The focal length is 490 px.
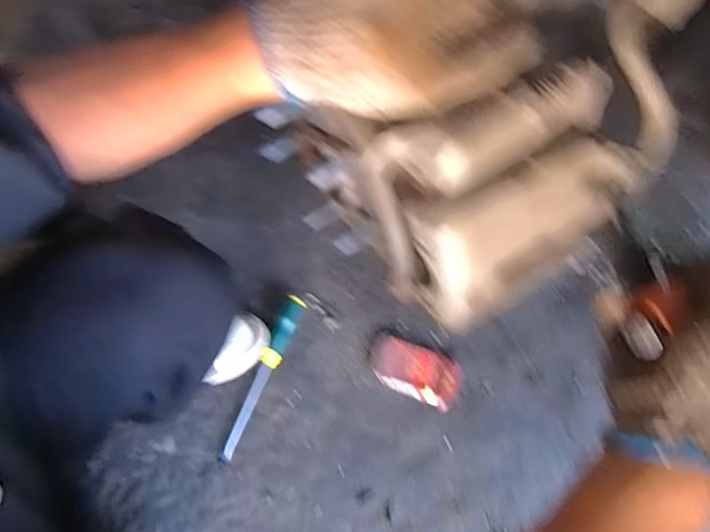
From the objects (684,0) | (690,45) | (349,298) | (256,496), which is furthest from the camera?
(349,298)

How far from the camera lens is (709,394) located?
9.65 inches

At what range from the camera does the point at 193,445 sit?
0.69m

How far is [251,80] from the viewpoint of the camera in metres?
0.27

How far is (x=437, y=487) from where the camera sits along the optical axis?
26.48 inches

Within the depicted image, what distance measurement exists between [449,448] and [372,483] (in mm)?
118

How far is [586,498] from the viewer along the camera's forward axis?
27.6 centimetres

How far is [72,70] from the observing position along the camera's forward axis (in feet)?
1.05

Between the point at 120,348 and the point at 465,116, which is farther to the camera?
the point at 120,348

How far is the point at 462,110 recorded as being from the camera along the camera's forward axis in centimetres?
26.3

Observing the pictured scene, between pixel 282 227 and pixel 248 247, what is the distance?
67 millimetres

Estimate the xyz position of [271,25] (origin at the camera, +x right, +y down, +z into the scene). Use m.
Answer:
(-0.042, -0.120, 0.245)

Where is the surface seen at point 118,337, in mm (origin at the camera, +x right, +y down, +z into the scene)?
(-150, 45, 309)

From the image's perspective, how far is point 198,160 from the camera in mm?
878

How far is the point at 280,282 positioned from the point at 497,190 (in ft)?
1.79

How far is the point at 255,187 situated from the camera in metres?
0.84

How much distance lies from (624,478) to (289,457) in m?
0.51

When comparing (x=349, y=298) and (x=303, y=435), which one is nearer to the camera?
(x=303, y=435)

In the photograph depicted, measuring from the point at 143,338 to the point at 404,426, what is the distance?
484mm

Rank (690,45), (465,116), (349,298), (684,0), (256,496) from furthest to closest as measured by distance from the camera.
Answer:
1. (349,298)
2. (256,496)
3. (690,45)
4. (684,0)
5. (465,116)

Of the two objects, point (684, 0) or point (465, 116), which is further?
point (684, 0)

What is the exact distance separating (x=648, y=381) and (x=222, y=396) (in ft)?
1.91

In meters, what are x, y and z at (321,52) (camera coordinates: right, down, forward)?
(-0.017, -0.107, 0.245)
